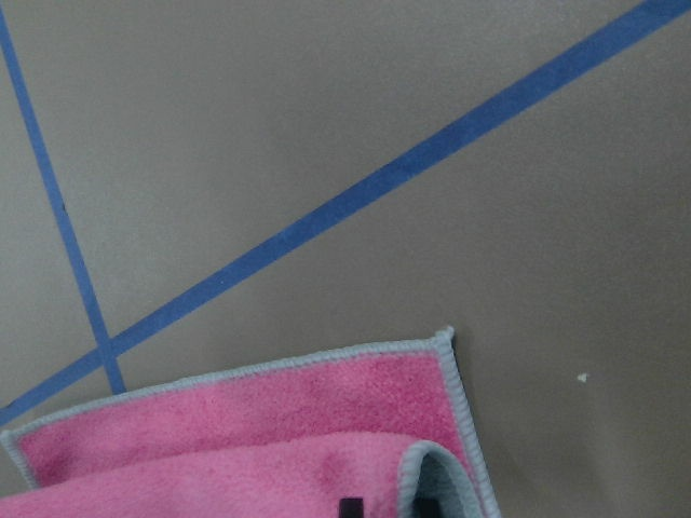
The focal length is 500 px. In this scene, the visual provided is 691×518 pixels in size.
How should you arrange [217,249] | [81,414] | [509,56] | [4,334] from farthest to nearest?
[4,334] → [81,414] → [217,249] → [509,56]

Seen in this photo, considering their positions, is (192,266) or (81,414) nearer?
(192,266)

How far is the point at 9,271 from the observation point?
30.2 centimetres

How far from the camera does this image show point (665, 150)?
0.153m

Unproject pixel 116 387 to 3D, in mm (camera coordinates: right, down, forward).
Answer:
(-119, 68, 258)

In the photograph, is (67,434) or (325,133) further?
(67,434)

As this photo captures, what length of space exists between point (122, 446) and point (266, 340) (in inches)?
4.06

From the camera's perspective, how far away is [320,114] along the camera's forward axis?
207 mm

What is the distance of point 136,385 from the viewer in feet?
0.826

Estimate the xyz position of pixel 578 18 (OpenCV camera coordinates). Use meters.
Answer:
(0.077, -0.079, 0.164)

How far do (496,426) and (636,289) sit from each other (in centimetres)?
6.5

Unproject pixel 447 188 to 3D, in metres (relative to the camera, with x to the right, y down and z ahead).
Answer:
(0.037, -0.025, 0.183)

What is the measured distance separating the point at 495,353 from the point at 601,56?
0.104 metres

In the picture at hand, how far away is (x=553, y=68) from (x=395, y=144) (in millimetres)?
60

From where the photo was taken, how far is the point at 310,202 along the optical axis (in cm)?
20.8

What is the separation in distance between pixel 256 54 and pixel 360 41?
2.01 inches

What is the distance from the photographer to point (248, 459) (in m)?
0.193

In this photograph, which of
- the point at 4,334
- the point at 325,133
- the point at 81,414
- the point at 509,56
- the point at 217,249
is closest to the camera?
the point at 509,56

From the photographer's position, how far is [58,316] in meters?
0.280

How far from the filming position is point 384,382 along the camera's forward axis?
189 millimetres

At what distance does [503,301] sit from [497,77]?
3.11 inches

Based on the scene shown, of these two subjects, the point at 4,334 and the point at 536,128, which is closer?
the point at 536,128

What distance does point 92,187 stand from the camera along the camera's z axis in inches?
10.59
